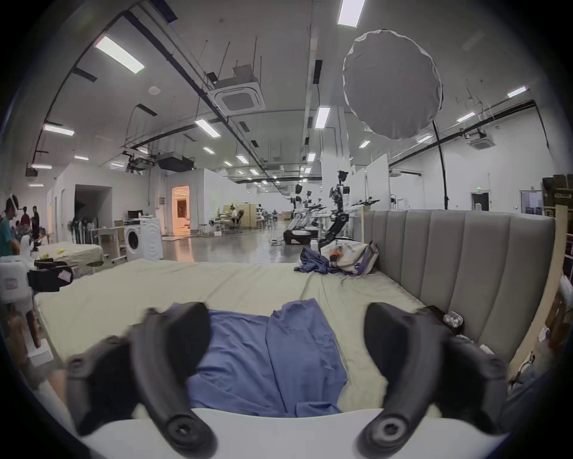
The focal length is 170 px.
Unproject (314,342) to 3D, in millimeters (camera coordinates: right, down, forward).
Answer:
(76, 301, 386)

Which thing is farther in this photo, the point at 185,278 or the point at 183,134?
the point at 183,134

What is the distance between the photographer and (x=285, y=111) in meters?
5.773

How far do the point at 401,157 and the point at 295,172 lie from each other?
5.733 m

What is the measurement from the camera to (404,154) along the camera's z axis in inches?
267.41

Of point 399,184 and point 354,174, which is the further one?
point 399,184

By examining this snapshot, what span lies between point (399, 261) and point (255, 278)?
0.732m

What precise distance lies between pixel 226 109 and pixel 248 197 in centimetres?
527.9

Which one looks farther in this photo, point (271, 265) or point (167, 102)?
point (167, 102)

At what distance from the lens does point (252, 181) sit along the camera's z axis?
26.272 feet

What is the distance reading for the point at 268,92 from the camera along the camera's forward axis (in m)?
4.592

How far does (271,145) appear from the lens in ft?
25.544

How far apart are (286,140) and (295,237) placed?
5531 millimetres

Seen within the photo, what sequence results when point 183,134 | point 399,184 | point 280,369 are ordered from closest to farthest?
point 280,369 < point 183,134 < point 399,184

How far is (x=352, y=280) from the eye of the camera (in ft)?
2.577

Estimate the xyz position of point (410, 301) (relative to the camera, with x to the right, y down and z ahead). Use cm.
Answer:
(47.7, 27.6, 50.3)

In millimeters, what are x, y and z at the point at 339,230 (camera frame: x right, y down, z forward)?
(885, 10, 2738)

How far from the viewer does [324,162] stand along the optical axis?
20.008ft

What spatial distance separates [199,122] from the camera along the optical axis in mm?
3621

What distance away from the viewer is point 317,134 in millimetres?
6393

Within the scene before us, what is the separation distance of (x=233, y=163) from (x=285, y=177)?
2.743m

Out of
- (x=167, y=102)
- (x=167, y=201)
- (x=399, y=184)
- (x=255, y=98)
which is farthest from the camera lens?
(x=399, y=184)

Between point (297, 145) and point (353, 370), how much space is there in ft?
28.649
